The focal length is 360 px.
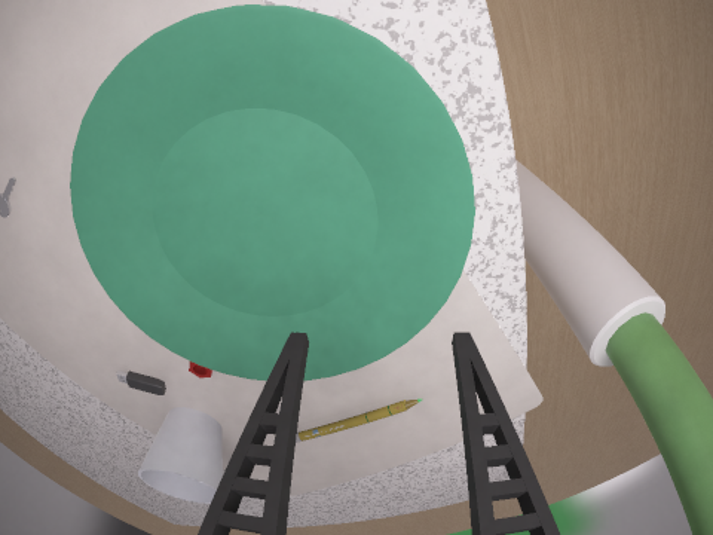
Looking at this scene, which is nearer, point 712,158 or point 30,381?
point 30,381

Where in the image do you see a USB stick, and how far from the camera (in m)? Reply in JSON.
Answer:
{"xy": [143, 382], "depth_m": 0.278}

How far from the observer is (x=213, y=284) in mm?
224

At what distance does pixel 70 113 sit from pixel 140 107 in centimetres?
6.3

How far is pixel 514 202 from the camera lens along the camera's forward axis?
0.665 ft

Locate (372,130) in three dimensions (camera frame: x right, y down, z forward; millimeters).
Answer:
(7, -67, 166)

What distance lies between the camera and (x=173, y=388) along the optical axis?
29.7 centimetres

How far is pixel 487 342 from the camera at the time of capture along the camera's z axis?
0.27 meters

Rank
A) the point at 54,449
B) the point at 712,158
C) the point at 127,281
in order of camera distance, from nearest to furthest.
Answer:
1. the point at 127,281
2. the point at 54,449
3. the point at 712,158

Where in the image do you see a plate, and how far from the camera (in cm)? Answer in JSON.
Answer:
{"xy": [272, 192], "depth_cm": 18.9}

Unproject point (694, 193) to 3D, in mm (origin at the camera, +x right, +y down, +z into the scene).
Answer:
(1267, -283, 907)

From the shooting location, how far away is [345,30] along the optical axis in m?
0.13

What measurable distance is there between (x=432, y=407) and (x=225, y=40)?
332 millimetres

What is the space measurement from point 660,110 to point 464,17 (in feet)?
3.68

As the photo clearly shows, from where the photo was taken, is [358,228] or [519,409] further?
[519,409]

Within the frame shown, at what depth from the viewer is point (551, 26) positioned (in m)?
0.65

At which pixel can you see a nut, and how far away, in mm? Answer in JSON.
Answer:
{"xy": [199, 370], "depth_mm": 271}

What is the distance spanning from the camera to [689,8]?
53.2cm

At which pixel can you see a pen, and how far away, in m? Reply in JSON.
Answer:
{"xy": [357, 419], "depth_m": 0.316}

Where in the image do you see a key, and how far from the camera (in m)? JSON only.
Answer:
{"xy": [3, 199], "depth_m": 0.175}

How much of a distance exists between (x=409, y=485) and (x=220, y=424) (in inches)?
11.49

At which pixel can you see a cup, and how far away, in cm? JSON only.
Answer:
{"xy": [186, 455], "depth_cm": 26.8}

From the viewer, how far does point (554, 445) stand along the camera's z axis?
1969 mm
